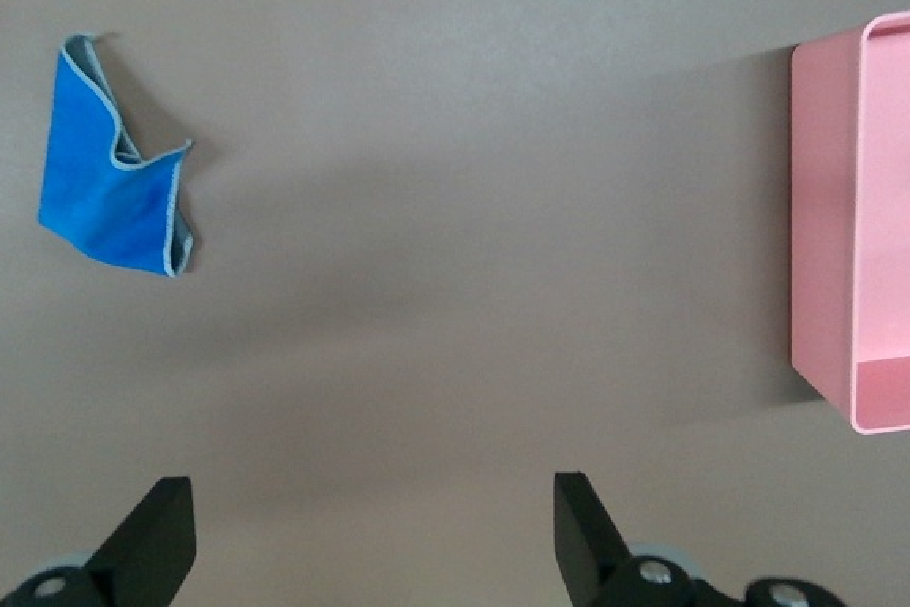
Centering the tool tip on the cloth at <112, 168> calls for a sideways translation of ten inches left.
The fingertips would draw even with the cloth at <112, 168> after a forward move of fourteen inches.
